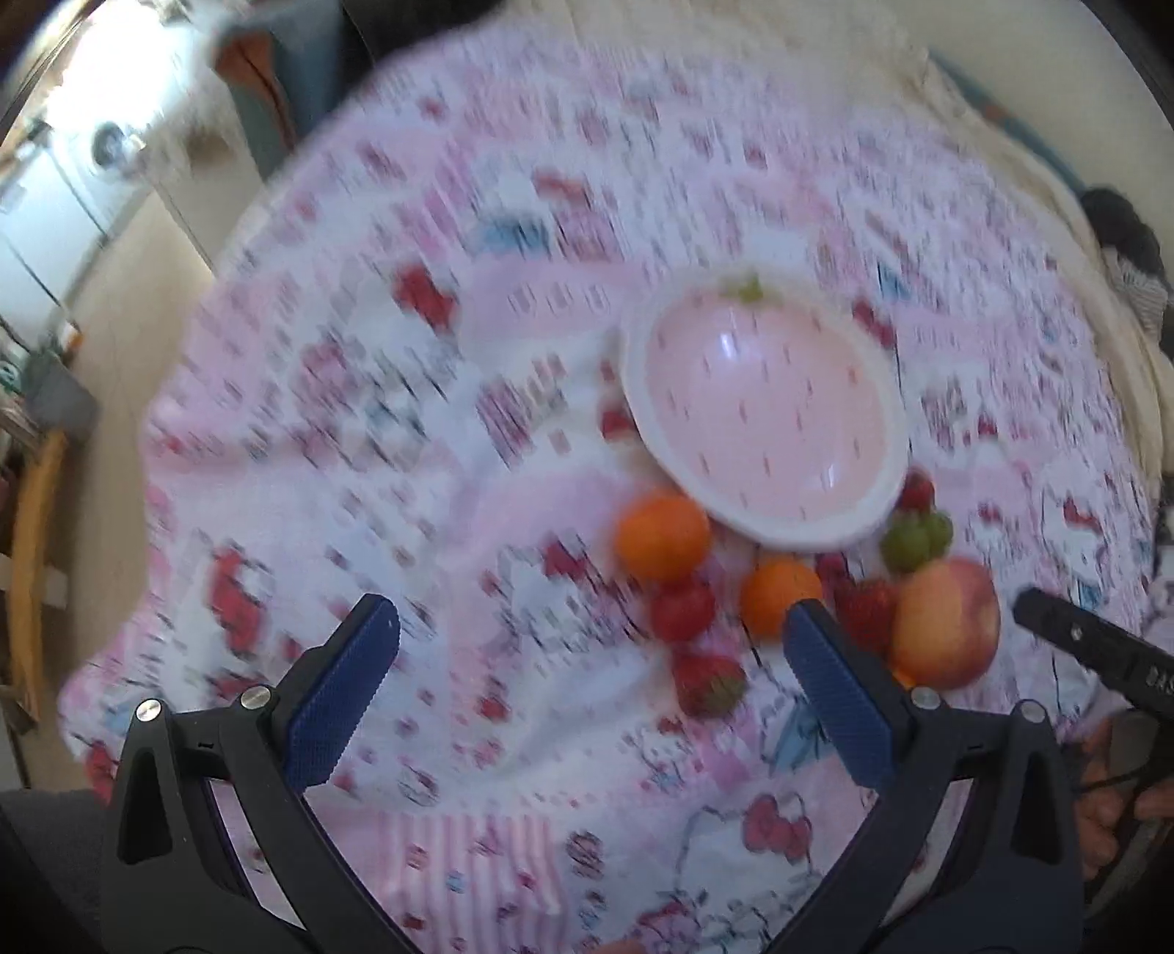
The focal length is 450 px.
Question: Tell me the x, y and z of the large apple as seen from the camera, in centimetres, with x right, y forward, z up.
Answer: (18.1, 16.8, -6.9)

